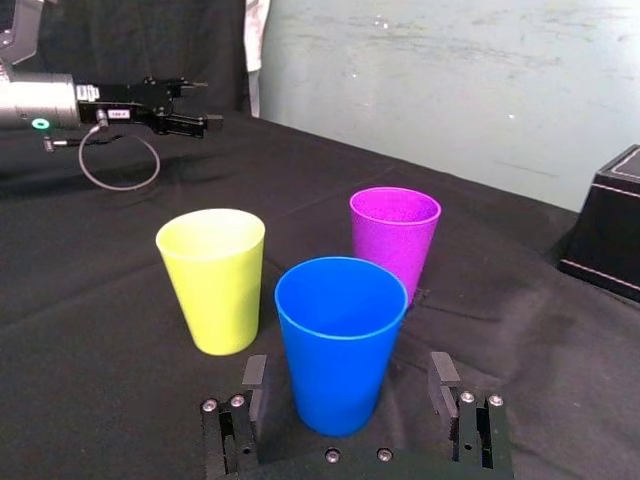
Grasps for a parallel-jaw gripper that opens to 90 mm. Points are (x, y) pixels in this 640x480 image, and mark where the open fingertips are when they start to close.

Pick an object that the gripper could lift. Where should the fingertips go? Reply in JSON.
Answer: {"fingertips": [[258, 329], [421, 341]]}

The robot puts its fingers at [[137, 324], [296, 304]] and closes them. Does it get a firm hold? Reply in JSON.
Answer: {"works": false, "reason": "slips"}

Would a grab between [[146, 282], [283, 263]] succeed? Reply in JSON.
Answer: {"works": true}

